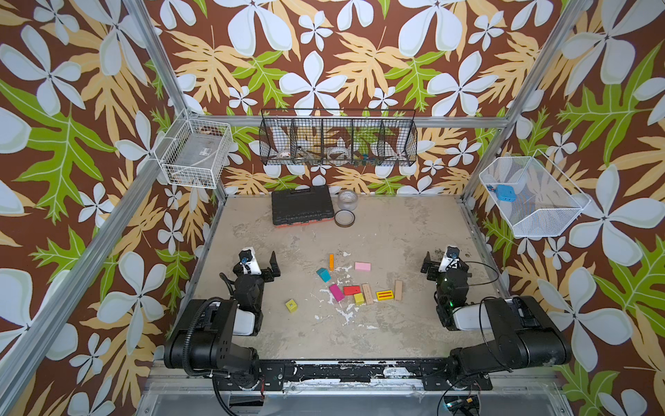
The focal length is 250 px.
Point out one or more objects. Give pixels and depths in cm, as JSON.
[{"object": "pink rectangular block", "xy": [360, 266], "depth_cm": 97.7}, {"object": "blue object in basket", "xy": [506, 192], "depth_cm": 87.1}, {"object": "brown tape roll", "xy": [345, 218], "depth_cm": 114.5}, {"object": "white wire basket", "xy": [194, 152], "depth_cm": 87.2}, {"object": "teal triangular block", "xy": [325, 275], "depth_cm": 94.7}, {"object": "clear tape roll", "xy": [347, 199], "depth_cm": 121.4}]
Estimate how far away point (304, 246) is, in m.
1.056
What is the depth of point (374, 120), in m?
0.929
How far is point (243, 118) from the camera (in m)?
0.947
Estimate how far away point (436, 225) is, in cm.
112.8
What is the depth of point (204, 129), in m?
0.943
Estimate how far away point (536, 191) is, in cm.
83.1
